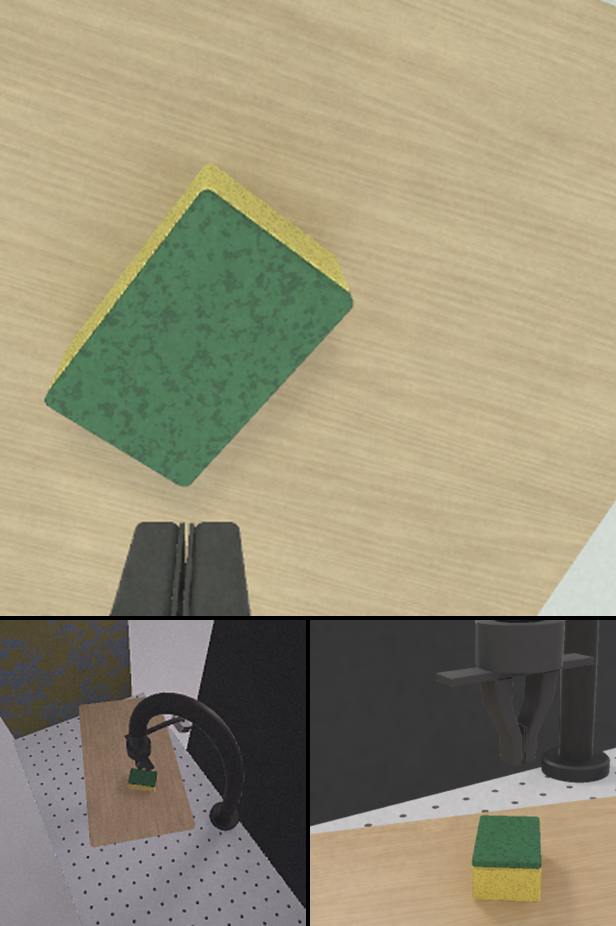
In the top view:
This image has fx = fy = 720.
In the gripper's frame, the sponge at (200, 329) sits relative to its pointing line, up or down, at 0.018 m up.
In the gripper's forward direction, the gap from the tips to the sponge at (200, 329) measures 0.075 m.
